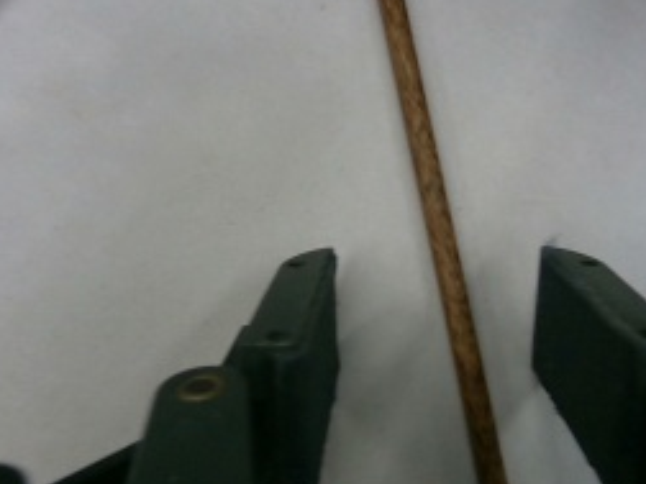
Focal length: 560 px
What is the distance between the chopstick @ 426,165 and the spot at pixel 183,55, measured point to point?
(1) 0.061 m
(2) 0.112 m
1
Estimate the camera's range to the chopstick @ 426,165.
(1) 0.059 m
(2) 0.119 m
2
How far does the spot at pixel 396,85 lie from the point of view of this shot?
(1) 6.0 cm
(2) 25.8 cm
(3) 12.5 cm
3
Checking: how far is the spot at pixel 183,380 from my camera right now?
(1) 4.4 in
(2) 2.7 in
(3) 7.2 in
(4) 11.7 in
2
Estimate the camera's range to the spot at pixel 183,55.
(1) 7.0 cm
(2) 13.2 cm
2
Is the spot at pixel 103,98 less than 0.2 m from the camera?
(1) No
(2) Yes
2
